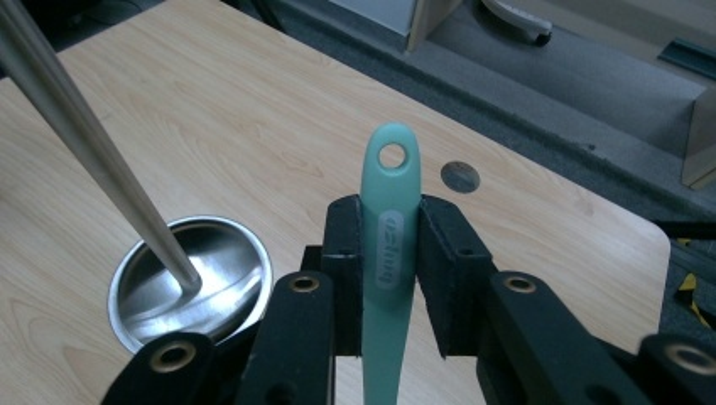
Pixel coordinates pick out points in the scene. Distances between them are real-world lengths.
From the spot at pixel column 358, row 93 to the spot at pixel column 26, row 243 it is 41 cm.
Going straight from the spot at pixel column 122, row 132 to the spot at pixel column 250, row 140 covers 15 cm.
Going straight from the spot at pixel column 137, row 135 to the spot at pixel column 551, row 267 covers 50 cm.
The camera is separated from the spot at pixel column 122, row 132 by 44 cm.
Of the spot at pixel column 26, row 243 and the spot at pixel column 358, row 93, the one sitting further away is the spot at pixel column 358, row 93.
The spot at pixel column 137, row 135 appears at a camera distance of 44 cm.
